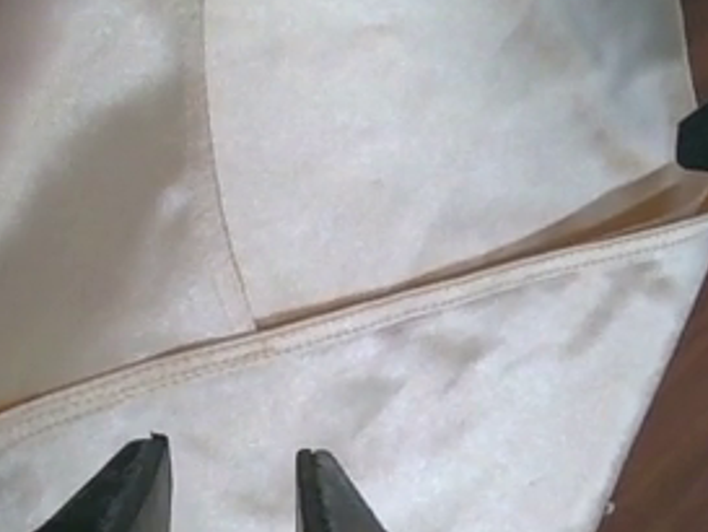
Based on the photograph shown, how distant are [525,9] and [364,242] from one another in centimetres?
8.8

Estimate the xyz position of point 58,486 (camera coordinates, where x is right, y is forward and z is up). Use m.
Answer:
(-0.063, 0.211, -0.047)

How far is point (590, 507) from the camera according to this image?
339 mm

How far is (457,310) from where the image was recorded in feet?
0.949

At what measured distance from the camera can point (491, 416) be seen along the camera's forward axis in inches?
11.93

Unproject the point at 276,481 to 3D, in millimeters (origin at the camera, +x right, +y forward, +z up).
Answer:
(-20, 252, -54)

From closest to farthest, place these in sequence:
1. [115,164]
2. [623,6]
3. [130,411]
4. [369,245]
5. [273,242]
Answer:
[115,164]
[130,411]
[273,242]
[369,245]
[623,6]

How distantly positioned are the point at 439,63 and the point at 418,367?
3.26 inches

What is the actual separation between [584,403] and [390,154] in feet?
0.385

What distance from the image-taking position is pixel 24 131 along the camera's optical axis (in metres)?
0.180

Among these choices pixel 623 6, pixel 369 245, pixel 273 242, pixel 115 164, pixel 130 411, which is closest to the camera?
pixel 115 164

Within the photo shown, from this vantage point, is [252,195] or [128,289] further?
[252,195]

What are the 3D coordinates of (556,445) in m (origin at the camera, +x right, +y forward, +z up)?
(0.064, 0.324, -0.057)

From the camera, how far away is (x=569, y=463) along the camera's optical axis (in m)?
0.329

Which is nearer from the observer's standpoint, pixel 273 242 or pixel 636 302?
pixel 273 242

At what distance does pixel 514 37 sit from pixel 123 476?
0.208 m

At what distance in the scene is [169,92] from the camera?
20.6 centimetres

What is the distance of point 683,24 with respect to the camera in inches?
13.78

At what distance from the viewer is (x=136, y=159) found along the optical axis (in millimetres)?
206

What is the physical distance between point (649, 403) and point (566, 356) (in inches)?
2.15

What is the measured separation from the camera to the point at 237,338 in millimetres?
241

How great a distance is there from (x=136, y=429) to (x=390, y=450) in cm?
8.0
